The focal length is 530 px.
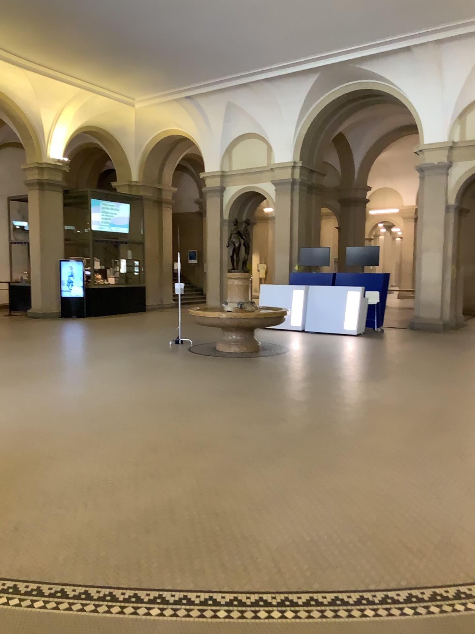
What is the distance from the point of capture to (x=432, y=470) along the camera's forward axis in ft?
13.4

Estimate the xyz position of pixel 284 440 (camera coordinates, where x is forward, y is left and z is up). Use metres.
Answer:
(4.75, -0.43, -1.18)

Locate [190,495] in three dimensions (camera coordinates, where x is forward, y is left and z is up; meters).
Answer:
(3.63, 0.32, -1.28)

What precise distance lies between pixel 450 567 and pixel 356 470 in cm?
132

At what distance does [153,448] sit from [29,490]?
1.12 metres

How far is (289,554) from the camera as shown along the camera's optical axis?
2.90 metres

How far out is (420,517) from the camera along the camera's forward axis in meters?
3.34

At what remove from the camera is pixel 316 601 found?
2.48 m

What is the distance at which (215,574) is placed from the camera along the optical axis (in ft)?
8.89

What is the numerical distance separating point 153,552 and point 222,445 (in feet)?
5.73

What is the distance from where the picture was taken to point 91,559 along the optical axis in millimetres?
2840

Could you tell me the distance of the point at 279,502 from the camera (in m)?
3.53

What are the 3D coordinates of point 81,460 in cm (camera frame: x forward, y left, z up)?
(423, 125, -121)

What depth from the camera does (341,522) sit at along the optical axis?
3268 millimetres

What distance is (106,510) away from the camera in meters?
3.40
